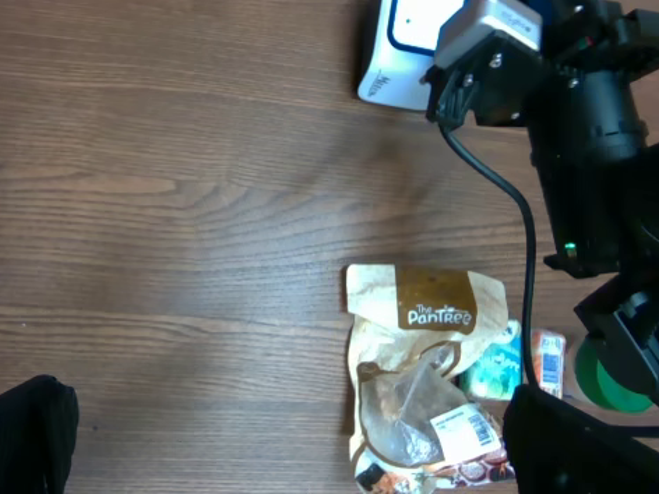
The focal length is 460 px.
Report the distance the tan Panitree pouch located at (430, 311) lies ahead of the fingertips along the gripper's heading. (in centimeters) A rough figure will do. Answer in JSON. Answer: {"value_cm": 26}
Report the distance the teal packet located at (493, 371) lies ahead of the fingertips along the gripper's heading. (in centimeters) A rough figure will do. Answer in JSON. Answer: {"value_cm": 25}
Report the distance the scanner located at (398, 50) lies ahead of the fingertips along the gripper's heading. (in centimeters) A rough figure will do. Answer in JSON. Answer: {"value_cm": 37}
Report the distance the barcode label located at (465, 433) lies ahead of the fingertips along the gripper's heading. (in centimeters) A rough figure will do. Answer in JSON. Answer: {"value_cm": 19}
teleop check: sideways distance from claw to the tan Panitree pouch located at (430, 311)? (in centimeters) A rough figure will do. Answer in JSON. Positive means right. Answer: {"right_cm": 13}
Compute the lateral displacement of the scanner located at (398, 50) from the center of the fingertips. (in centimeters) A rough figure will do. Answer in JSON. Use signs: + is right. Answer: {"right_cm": 10}
